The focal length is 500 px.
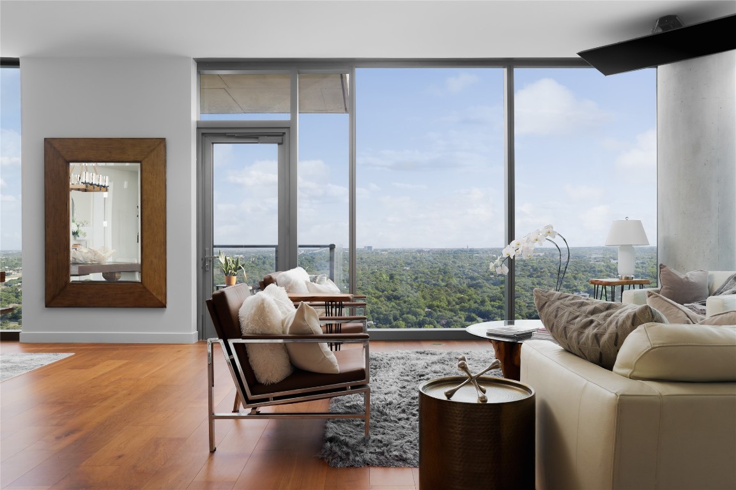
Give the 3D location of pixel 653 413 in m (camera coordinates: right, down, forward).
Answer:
(0.75, 0.45, 1.32)

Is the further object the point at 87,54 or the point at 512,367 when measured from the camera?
the point at 87,54

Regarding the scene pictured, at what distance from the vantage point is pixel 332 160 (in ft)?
18.3

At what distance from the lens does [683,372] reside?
138cm

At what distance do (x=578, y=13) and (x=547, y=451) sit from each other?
156 inches

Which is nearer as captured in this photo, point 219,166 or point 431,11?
point 431,11

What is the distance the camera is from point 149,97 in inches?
214

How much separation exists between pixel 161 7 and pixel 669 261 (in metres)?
5.32

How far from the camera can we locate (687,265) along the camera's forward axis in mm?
4855

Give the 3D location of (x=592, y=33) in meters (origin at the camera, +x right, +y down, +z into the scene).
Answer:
(2.13, -2.01, 4.77)

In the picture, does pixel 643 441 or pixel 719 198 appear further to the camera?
pixel 719 198

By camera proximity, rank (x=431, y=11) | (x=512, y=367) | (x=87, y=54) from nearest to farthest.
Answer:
(x=512, y=367), (x=431, y=11), (x=87, y=54)

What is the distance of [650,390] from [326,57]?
4.92m

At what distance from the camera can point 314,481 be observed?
7.26 ft

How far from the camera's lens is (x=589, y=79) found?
556cm

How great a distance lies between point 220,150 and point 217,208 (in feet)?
2.15

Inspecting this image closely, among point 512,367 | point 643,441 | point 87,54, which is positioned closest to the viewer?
point 643,441

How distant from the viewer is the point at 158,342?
5.41m

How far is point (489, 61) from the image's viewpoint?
5.53 metres

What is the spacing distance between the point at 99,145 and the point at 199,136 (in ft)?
3.39

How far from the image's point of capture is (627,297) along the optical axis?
4445 mm

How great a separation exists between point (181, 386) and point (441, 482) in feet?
8.76

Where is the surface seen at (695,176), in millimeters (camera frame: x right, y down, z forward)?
(3135, -658, 4805)
